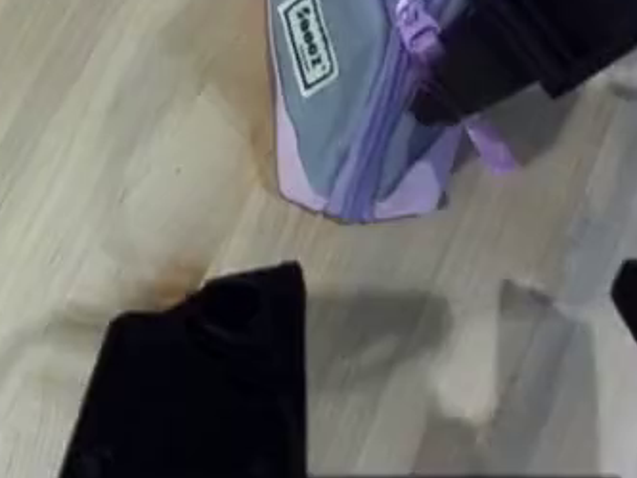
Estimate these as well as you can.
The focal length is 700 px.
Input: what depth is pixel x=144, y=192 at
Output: 30.3cm
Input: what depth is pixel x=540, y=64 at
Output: 17.1cm
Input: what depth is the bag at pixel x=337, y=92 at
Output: 25.6cm
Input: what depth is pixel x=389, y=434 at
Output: 29.5cm
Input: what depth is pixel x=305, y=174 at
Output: 28.1cm
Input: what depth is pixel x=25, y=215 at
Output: 29.6cm
